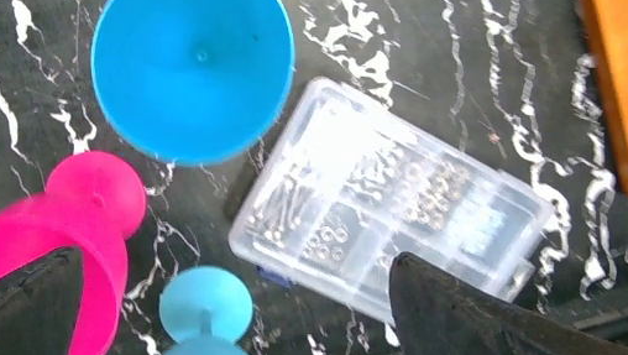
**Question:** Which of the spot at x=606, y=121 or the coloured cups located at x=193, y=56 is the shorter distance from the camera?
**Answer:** coloured cups located at x=193, y=56

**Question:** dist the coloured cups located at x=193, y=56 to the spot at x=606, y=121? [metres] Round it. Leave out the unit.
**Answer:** 0.32

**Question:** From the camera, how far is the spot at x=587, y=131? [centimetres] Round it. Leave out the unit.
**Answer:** 44

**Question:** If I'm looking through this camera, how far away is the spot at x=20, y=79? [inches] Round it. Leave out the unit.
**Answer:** 14

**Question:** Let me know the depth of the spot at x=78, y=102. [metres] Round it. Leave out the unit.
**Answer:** 0.36

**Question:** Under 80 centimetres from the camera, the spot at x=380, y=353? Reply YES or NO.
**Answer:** YES

